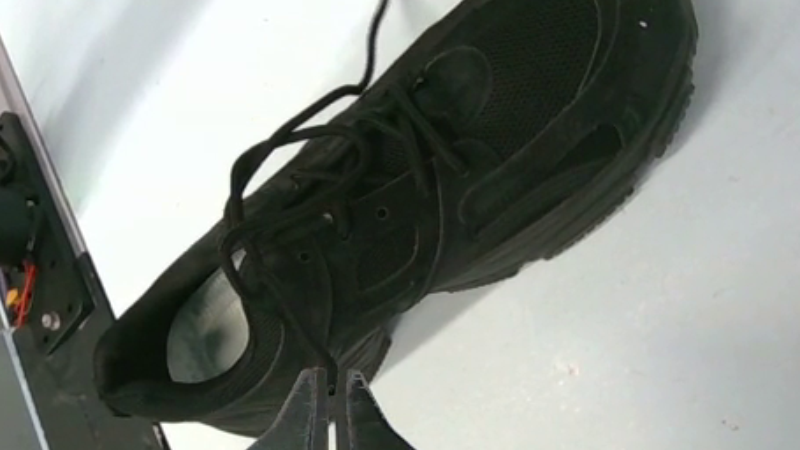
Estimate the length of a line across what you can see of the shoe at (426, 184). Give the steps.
Real span ≈ 26.1 cm
Opposite edges: (111, 406), (690, 0)
Span in the image = √((690 - 111)² + (406 - 0)²) = 707 px
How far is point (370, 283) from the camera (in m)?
0.250
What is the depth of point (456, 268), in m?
0.263
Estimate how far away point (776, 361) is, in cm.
24.0
